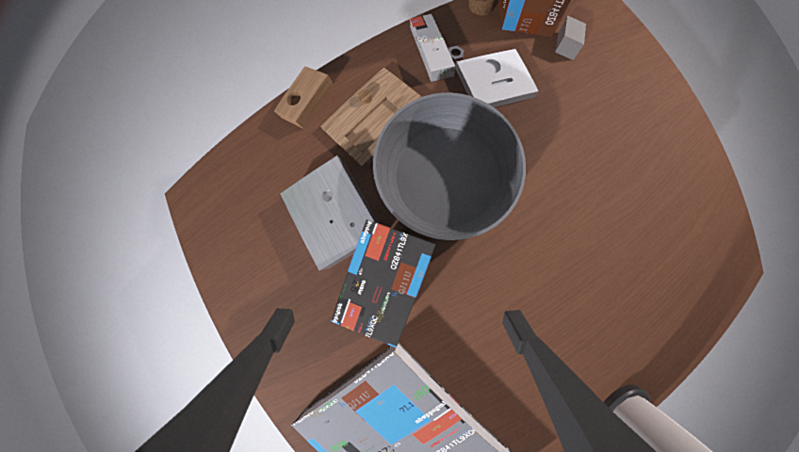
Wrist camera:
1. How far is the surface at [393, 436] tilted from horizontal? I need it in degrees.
~0 degrees
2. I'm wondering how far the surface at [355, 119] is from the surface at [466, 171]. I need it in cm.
~14cm
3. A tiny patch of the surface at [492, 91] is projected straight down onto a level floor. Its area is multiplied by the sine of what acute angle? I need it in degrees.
~90 degrees
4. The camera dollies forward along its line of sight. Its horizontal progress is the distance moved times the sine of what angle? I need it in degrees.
~7 degrees
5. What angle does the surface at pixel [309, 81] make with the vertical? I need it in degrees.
~90 degrees
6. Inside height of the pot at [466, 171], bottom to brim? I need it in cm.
~6cm
